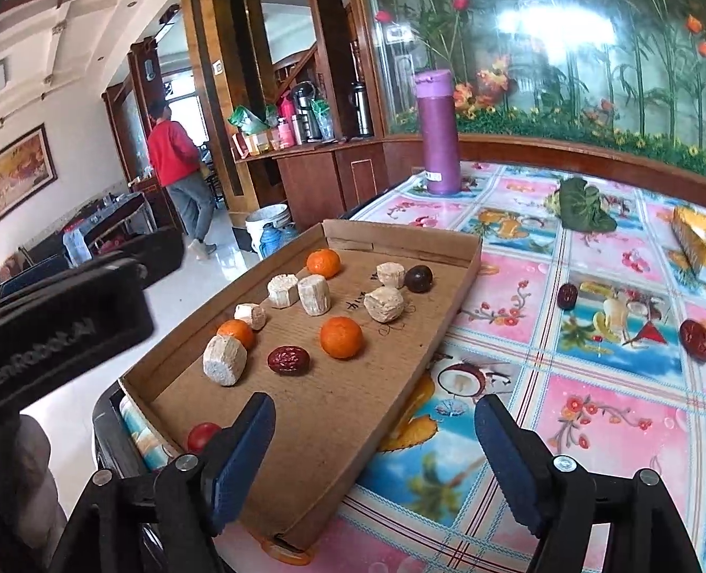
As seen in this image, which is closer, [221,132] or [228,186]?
[221,132]

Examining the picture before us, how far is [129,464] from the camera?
0.557 ft

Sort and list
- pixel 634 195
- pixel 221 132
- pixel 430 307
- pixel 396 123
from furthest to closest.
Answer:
pixel 221 132
pixel 396 123
pixel 634 195
pixel 430 307

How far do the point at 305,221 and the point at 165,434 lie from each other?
1741mm

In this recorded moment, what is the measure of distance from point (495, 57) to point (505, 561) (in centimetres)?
150.5

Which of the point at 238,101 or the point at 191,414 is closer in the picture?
the point at 191,414

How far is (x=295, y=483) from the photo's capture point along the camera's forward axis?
159 mm

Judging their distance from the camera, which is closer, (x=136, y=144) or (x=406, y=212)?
(x=406, y=212)

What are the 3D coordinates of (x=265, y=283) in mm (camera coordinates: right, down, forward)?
(-95, -4, 340)

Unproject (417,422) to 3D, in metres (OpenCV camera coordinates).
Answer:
(0.039, 0.084, 0.185)

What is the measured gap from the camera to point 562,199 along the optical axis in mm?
360

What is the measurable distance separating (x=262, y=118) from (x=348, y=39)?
0.824 meters

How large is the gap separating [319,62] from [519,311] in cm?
168.6

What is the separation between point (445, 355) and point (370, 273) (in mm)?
137

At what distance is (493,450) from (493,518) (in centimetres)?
8.0

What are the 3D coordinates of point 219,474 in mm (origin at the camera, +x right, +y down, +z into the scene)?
(-34, 46, 65)

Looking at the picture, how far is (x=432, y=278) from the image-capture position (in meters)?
0.294

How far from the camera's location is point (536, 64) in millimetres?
917

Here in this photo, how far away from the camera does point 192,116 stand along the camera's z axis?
397.3 cm

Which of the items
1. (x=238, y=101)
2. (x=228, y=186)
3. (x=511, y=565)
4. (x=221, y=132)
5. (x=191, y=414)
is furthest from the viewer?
(x=228, y=186)

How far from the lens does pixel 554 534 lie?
40 millimetres

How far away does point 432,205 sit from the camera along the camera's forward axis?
48.9 centimetres

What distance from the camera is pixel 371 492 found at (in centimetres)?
15.1
